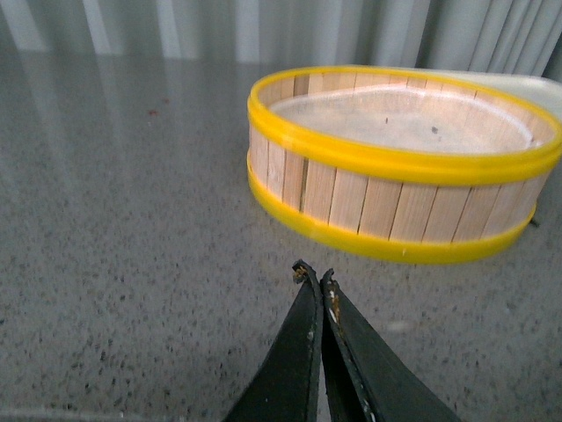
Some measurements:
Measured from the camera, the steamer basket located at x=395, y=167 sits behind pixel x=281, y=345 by 0.105m.
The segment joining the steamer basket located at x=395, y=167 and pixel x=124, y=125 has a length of 0.315m.
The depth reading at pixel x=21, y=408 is 0.128m.
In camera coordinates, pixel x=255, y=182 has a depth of 0.252m.
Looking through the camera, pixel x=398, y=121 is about 0.335m away.
